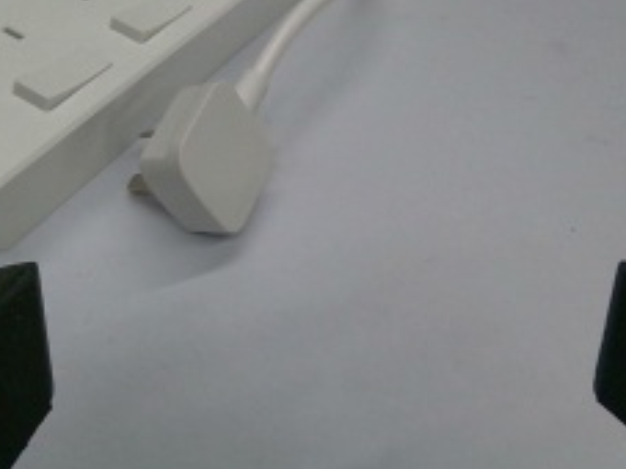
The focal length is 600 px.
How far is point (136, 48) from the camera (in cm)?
19.8
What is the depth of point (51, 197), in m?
0.180
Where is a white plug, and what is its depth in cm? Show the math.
Pixel: (208, 150)
Edge pixels: (179, 219), (239, 98)
Size in pixels = √((239 - 179)² + (219 - 98)²) = 135 px
True size ≈ 4.0 cm
Distance from the camera = focal length × true size / size in pixels = 600 × 4.0 / 135 = 17.8 cm
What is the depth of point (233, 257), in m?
0.186
